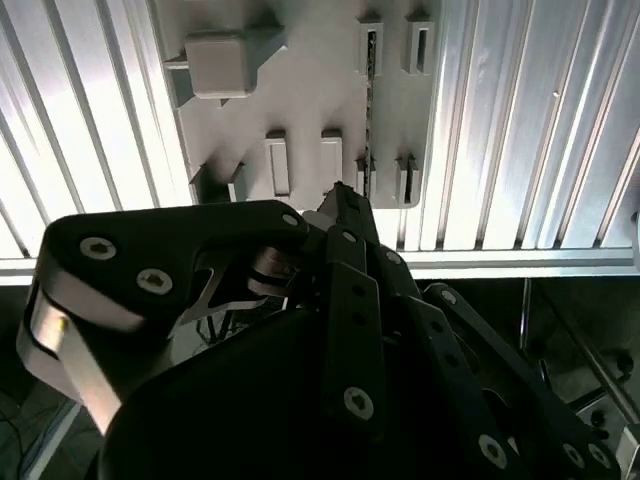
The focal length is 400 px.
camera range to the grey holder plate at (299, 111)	33 cm
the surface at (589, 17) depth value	29 cm
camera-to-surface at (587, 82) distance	32 cm
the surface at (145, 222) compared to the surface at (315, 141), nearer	The surface at (145, 222)
